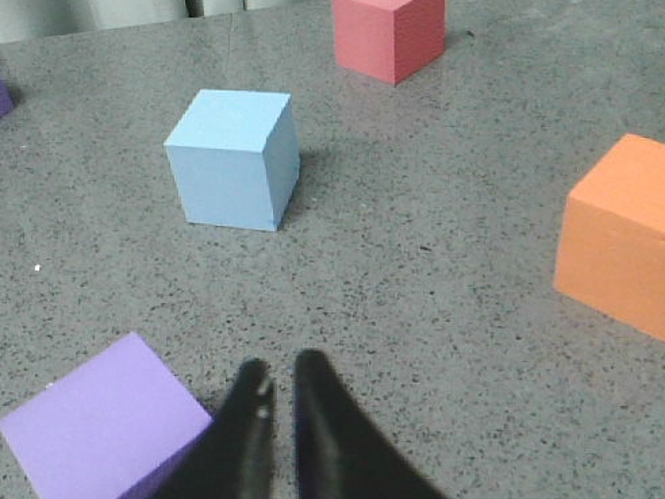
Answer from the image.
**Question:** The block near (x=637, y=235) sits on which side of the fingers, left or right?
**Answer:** Right, that's it.

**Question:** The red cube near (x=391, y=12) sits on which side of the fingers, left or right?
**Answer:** Right, that's it.

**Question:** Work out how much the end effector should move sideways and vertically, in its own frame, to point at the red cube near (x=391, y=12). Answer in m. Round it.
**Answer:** Move the gripper 0.07 m to the right and 0.04 m up.

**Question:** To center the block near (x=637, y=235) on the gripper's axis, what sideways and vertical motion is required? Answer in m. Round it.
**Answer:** The sideways and vertical offset from the gripper's axis to the block near (x=637, y=235) is 0.15 m to the right and 0.03 m down.

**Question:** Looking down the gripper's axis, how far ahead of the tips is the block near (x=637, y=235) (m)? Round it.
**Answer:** Close to 0.17 m.

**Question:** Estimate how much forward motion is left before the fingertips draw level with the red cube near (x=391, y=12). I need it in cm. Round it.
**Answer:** 40 cm more.

